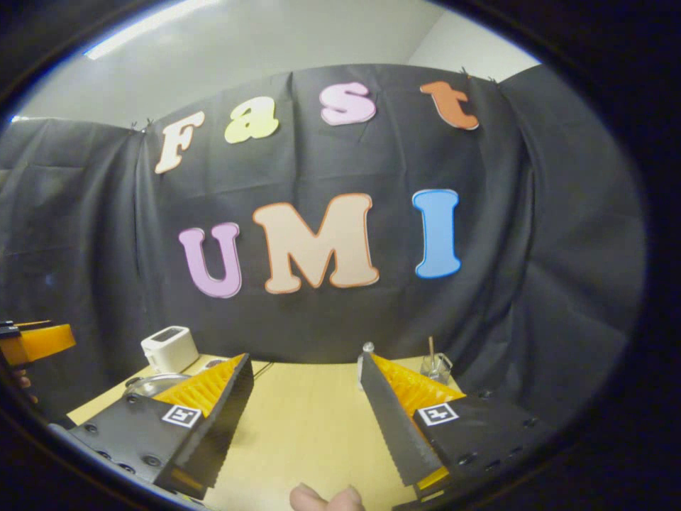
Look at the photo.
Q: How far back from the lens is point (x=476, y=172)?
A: 62.5 cm.
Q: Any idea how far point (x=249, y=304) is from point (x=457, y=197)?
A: 81.5 cm.
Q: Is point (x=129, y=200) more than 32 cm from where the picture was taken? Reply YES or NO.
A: YES.
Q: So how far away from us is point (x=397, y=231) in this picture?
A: 67.1 cm.
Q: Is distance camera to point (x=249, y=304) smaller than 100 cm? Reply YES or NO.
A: YES.
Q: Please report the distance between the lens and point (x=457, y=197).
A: 64.2 cm.
